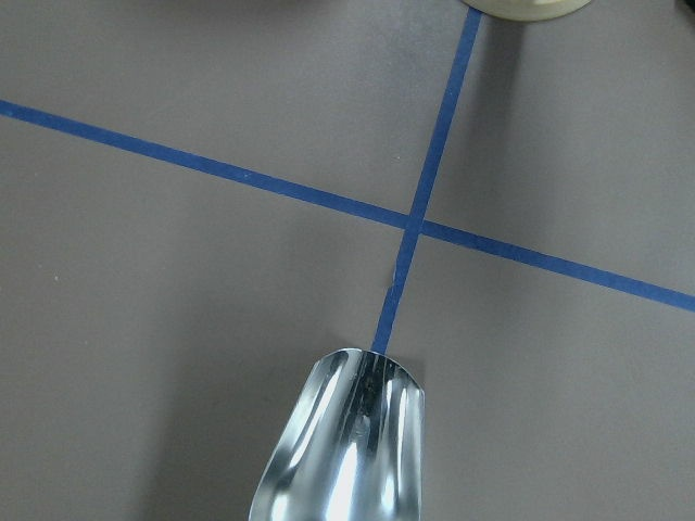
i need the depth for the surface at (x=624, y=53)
About 0.347 meters.

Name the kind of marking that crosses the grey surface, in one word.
lines

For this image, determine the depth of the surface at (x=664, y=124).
About 0.343 meters.

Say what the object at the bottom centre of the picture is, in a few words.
a shiny metal scoop

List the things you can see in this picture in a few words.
shiny metal scoop, grey surface with blue lines, pale rounded object

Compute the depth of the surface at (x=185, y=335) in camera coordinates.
About 0.331 meters.

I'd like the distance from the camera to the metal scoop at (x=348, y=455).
About 0.300 meters.

